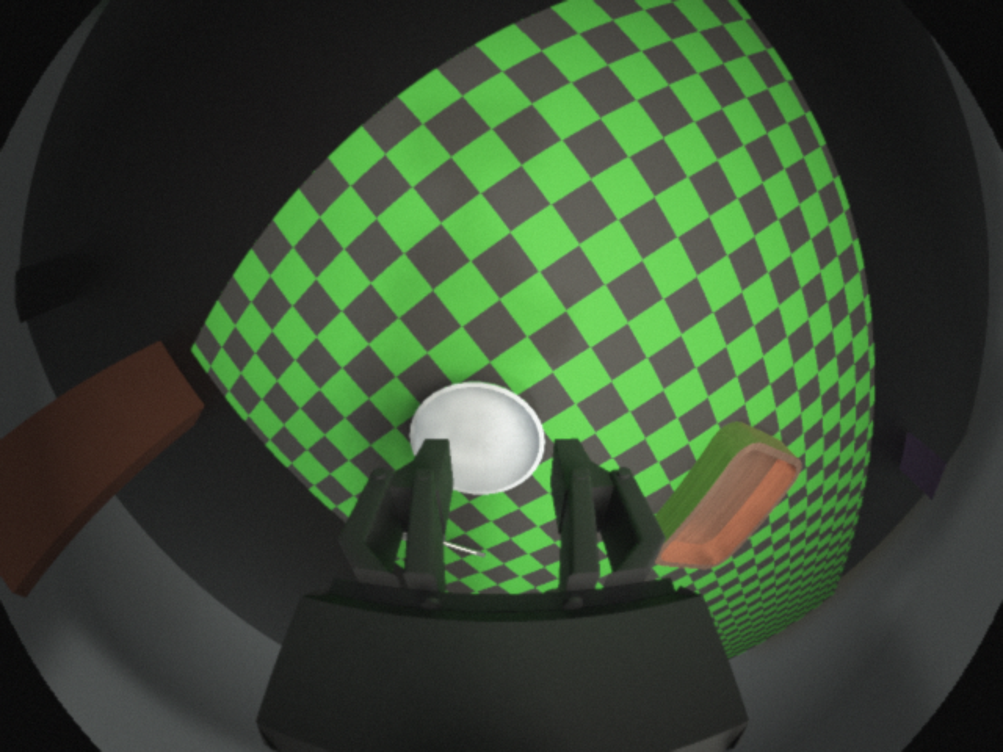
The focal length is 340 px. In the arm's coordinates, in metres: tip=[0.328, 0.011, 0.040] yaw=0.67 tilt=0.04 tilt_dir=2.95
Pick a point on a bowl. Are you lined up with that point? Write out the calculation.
Bowl: pixel (481, 434)
Spot straight below the gripper: (505, 361)
Error right in the image: about -0.019 m
Error up in the image: about -0.059 m
Image right, in the arm's axes = (cos(yaw), sin(yaw)) = (cos(0.67), sin(0.67)) = (0.784, 0.621)
Image up, in the arm's axes = (-sin(yaw), cos(yaw)) = (-0.621, 0.784)
Move = error right * image right + error up * image up = -0.019 * (0.784, 0.621) + (-0.059) * (-0.621, 0.784) = (0.022, -0.058) m
Goal = tip + move = (0.328, 0.011) + (0.022, -0.058) = (0.350, -0.047) m
Length of the move = sqrt(0.022^2 + (-0.058)^2) = 0.062 m
Lined up (within 0.02 m)? 0.062 >= 0.02, so no
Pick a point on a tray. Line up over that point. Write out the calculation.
Tray: pixel (729, 502)
Spot straight below the gripper: (505, 361)
Error right in the image: about 0.240 m
Error up in the image: about -0.157 m
Image right, in the arm's axes = (cos(yaw), sin(yaw)) = (cos(0.67), sin(0.67)) = (0.784, 0.621)
Image up, in the arm's axes = (-sin(yaw), cos(yaw)) = (-0.621, 0.784)
Move = error right * image right + error up * image up = 0.240 * (0.784, 0.621) + (-0.157) * (-0.621, 0.784) = (0.286, 0.026) m
Goal = tip + move = (0.328, 0.011) + (0.286, 0.026) = (0.614, 0.037) m
Length of the move = sqrt(0.286^2 + 0.026^2) = 0.287 m
Lined up before moving (within 0.02 m)? 0.287 >= 0.02, so no
